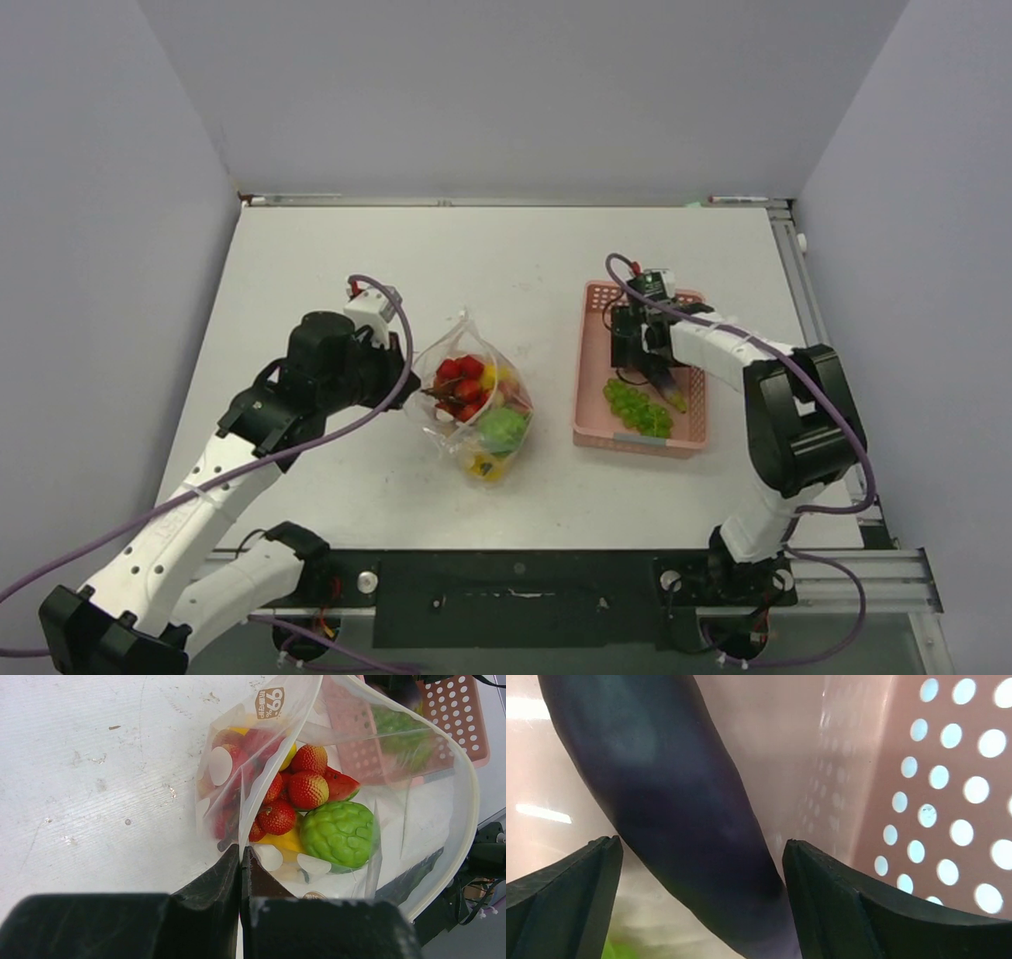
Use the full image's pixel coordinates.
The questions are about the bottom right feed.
quick check: the pink basket near (980, 730) left or right of the tool tip
Answer: Right.
What distance lies between the dark purple eggplant near (667, 779) and the tips of the gripper?
Answer: 49 millimetres.
